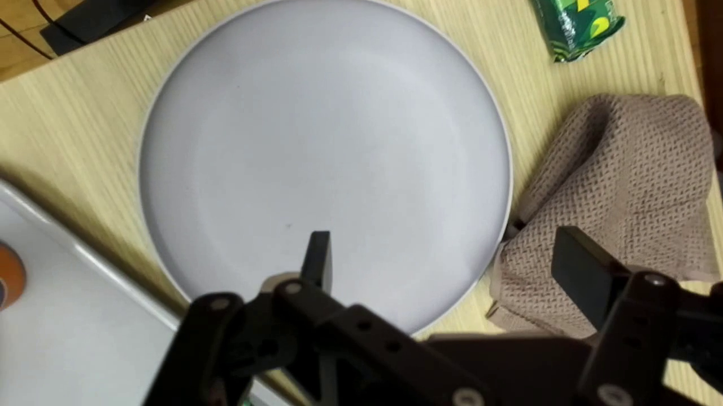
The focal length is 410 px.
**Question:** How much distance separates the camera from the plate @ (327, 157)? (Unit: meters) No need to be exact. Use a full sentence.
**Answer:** The estimated depth of the plate @ (327, 157) from the camera is 0.30m.

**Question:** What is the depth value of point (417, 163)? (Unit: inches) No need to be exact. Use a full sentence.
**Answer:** Along the camera's viewing axis, point (417, 163) is 12in out.

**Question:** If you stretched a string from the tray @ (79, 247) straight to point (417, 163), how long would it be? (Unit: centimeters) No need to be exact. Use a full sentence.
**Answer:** Measured point to point, the tray @ (79, 247) and point (417, 163) are 24cm apart.

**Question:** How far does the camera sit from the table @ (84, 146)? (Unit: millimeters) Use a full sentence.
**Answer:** The range from the camera to the table @ (84, 146) is 285mm.

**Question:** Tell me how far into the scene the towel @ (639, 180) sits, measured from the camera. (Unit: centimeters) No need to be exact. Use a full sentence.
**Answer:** The towel @ (639, 180) lies at roughly 28cm from the camera.

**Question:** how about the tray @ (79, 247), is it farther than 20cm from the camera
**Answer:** Yes

